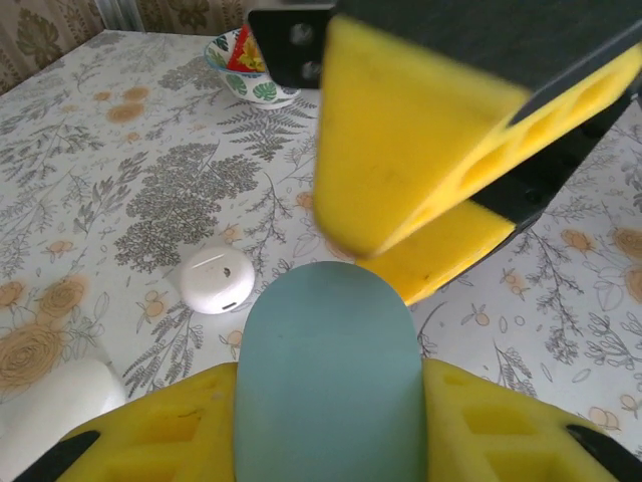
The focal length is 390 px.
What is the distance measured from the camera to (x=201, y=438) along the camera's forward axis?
63 millimetres

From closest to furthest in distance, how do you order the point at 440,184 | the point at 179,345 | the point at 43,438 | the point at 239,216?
the point at 440,184, the point at 43,438, the point at 179,345, the point at 239,216

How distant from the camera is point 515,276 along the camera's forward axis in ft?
0.858

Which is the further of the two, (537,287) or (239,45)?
(239,45)

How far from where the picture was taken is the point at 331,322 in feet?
0.281

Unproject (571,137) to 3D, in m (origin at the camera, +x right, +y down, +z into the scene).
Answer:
(0.078, -0.033, 0.122)

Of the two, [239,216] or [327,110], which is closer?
[327,110]

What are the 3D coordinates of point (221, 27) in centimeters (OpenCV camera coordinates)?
(-16.1, -33.4, 60.5)

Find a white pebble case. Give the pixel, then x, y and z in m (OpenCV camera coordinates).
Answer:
[214, 280], at (-0.068, 0.024, 0.242)

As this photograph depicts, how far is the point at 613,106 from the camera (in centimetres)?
10.8

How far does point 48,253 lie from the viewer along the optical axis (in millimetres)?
289

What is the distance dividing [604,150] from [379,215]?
15.05 inches

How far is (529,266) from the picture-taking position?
26.7cm

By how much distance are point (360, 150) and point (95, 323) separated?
24.6 cm

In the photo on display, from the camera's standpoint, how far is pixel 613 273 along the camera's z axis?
26.1 cm

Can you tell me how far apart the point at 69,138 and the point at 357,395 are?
434 mm

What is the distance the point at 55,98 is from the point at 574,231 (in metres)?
0.547

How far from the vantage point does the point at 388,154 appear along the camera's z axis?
6.4cm
